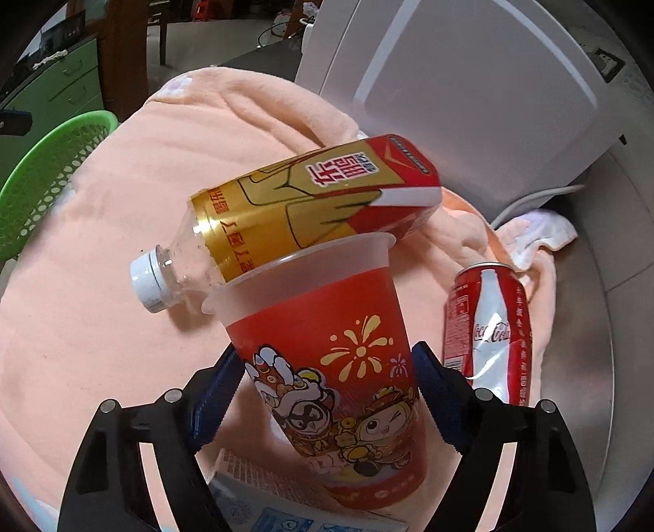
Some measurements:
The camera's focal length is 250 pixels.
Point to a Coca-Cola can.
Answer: column 491, row 327
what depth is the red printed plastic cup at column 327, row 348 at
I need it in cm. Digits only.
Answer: 7.5
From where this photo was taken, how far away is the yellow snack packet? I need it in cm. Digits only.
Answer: Not in the image.
